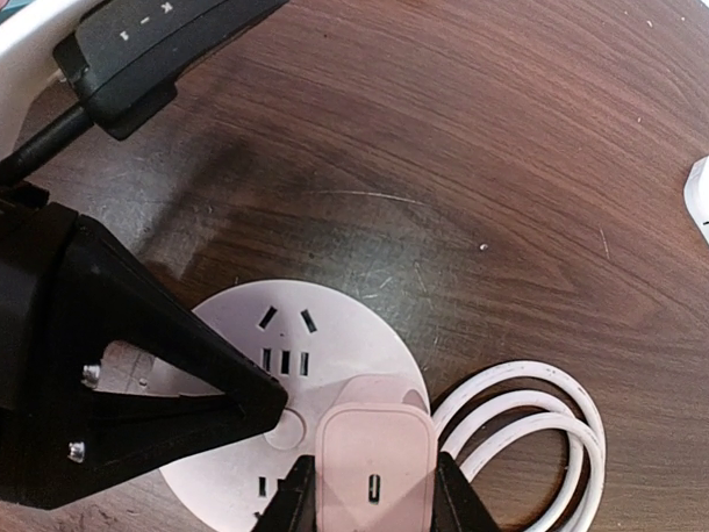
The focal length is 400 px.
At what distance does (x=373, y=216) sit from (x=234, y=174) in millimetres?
65

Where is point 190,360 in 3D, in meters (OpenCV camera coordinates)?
(-0.039, 0.023, 0.087)

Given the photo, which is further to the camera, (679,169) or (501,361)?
(679,169)

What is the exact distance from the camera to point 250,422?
107mm

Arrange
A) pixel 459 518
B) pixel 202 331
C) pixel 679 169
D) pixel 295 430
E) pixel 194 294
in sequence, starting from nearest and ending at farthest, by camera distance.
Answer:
pixel 459 518 < pixel 202 331 < pixel 295 430 < pixel 194 294 < pixel 679 169

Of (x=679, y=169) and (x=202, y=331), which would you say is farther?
(x=679, y=169)

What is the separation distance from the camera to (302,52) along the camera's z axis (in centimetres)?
18.1

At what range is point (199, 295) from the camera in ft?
0.513

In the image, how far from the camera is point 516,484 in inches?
6.22

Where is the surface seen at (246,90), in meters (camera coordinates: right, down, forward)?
(-0.053, -0.085, 0.174)

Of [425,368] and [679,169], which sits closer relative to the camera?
[425,368]

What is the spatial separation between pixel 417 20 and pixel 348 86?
0.066 metres

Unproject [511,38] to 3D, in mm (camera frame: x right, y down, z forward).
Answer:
(96, -139, 200)

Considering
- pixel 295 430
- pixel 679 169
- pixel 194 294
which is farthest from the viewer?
pixel 679 169

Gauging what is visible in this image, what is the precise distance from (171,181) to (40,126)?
0.317 feet

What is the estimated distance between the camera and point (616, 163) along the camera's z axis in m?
0.195

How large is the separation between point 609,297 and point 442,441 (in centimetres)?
11.7

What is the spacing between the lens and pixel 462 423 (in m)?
0.155

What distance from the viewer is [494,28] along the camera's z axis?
0.656 ft

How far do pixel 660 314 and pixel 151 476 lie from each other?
281mm

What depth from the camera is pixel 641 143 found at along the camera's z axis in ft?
0.661

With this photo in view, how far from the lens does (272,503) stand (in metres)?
0.069

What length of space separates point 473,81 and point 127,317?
196mm
